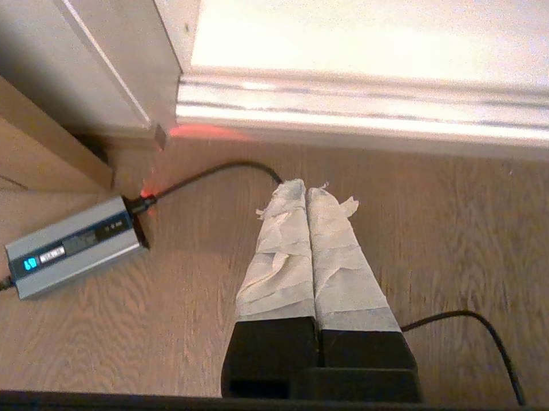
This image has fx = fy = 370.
Estimate the distance that separates the ribbed metal floor track and the grey box.
[a] 208.4 centimetres
[b] 137.6 centimetres
[c] 90.9 centimetres
[d] 60.0 centimetres
=> [d] 60.0 centimetres
How long is the grey box from one end to the other?
[a] 70.9 centimetres
[b] 22.7 centimetres
[c] 40.2 centimetres
[d] 125.2 centimetres
=> [b] 22.7 centimetres
distance from camera to the ribbed metal floor track?
[a] 66.7 centimetres
[b] 133.1 centimetres
[c] 33.5 centimetres
=> [a] 66.7 centimetres
Determine whether the grey box is narrower than 8 centimetres.
[a] No
[b] Yes
=> [a] No
